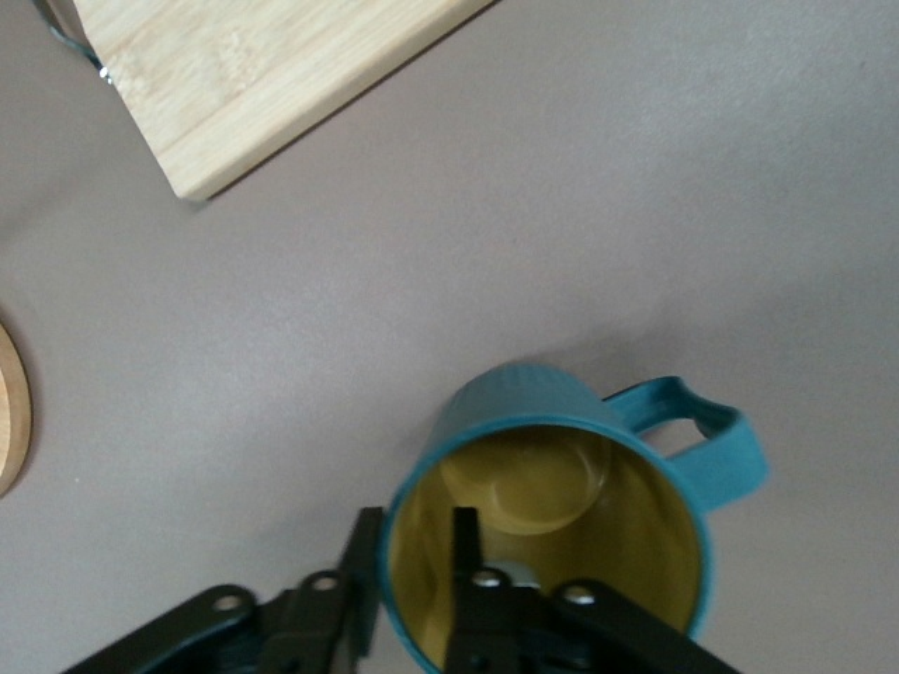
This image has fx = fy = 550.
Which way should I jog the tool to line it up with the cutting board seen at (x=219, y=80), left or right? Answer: left
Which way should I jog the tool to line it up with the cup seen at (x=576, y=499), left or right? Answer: right
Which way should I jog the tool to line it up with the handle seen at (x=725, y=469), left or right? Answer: right
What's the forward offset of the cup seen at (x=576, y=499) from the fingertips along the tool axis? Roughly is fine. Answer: approx. 4 cm
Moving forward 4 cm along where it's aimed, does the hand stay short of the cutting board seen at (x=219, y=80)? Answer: yes
